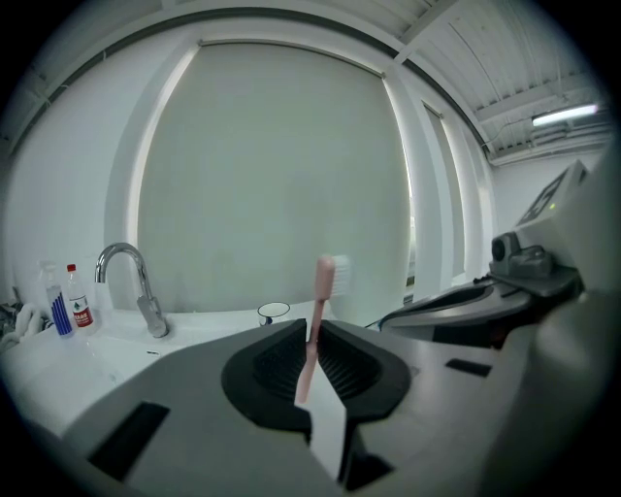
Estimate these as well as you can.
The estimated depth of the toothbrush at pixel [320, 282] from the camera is 8.8cm.
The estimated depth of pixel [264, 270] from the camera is 58.7cm.
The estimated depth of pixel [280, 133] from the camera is 57.6cm.
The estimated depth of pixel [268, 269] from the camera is 59.2cm.
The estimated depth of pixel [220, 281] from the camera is 52.3cm.
